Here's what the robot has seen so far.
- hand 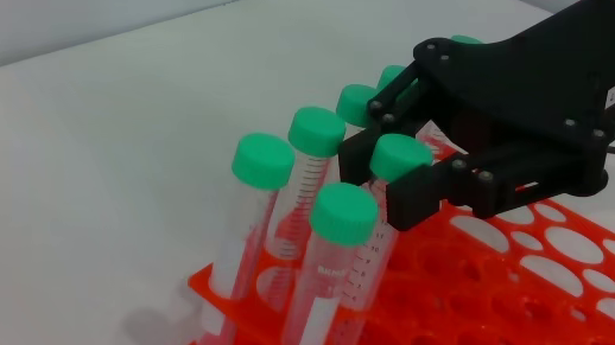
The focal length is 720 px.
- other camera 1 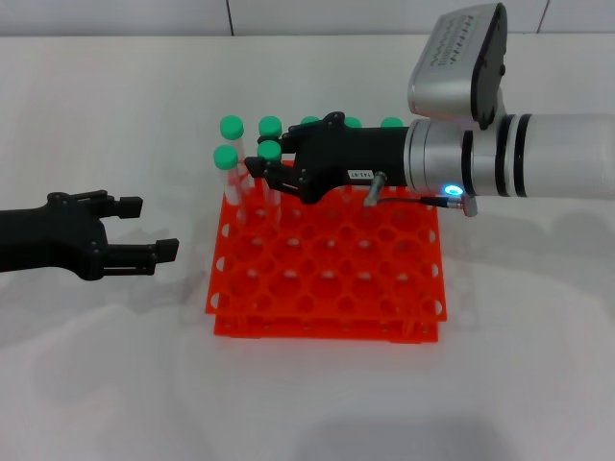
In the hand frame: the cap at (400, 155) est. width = 20 millimetres
